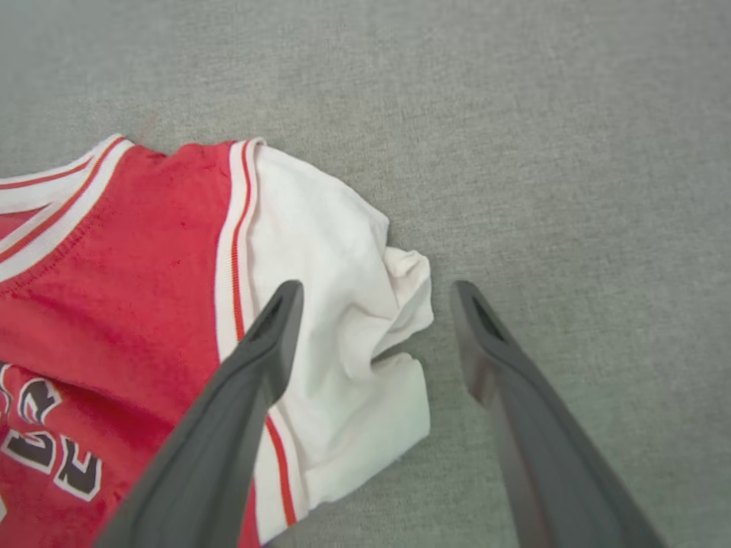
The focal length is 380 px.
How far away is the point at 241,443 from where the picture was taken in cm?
6.7

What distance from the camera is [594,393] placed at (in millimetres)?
136

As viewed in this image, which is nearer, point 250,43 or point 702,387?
point 702,387

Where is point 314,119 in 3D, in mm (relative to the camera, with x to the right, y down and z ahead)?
(-25, -75, 179)

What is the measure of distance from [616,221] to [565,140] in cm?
4.1

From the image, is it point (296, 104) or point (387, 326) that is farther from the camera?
point (296, 104)

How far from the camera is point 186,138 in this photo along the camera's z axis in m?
0.188

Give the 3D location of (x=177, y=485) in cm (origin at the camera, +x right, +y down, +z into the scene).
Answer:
(-2.9, 3.3, 5.8)

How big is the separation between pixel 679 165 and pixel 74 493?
0.284m

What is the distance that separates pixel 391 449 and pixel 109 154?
0.617ft

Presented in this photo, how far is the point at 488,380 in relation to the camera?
0.081 meters

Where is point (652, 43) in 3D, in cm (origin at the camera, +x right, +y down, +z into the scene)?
(13.4, -10.8, 16.4)

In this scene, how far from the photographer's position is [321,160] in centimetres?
17.3

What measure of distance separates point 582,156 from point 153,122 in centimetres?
21.2

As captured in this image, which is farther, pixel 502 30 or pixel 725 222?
pixel 502 30

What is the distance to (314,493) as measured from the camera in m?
0.130

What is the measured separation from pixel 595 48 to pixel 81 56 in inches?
11.57

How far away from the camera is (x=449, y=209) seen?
0.159 metres

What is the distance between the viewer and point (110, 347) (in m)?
0.152

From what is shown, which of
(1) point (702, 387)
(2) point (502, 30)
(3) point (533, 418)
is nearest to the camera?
(3) point (533, 418)

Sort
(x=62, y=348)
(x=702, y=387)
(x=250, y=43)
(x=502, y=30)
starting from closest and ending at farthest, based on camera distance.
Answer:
(x=702, y=387)
(x=62, y=348)
(x=502, y=30)
(x=250, y=43)

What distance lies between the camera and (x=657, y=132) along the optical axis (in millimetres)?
153

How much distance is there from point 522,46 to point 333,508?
221 mm
